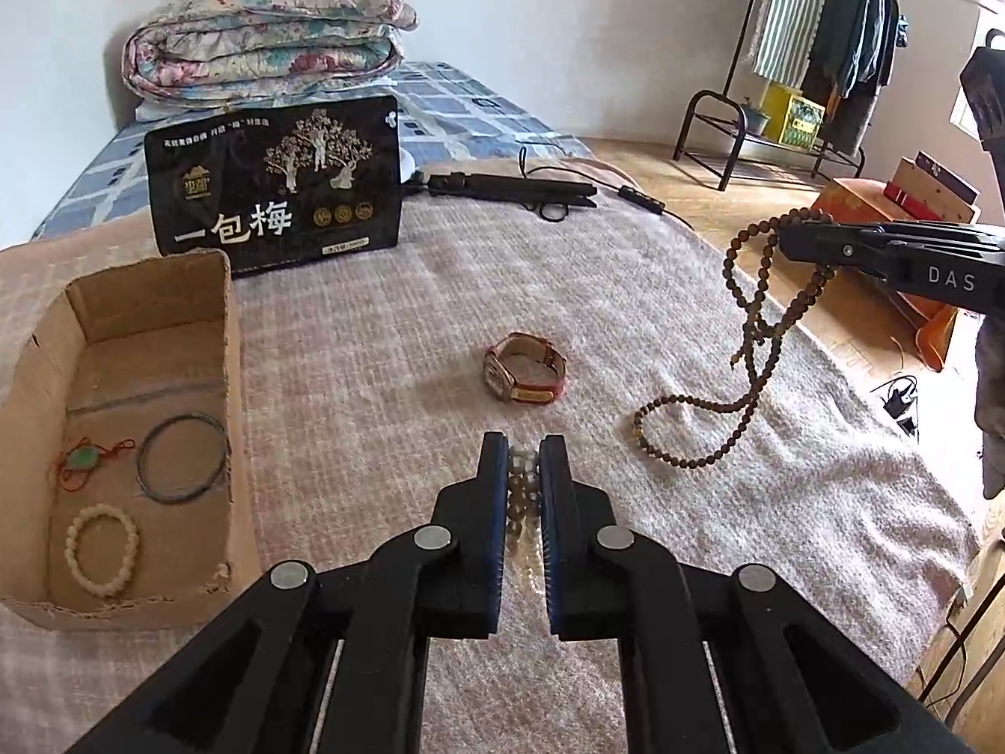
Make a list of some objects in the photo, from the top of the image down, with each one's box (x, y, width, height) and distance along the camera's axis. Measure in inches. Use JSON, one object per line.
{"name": "black snack bag", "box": [144, 95, 258, 180], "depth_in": 13.8}
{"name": "black hair straightener", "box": [426, 172, 172, 36], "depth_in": 22.1}
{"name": "red wristwatch", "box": [483, 332, 83, 72], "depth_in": 12.5}

